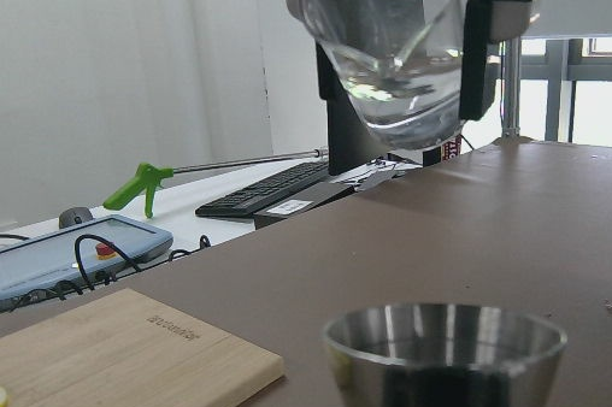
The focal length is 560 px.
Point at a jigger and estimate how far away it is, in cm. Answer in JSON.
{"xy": [446, 383], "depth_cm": 9.0}
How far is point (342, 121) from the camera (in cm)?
96.1
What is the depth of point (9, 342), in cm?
49.5
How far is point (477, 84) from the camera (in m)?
0.183
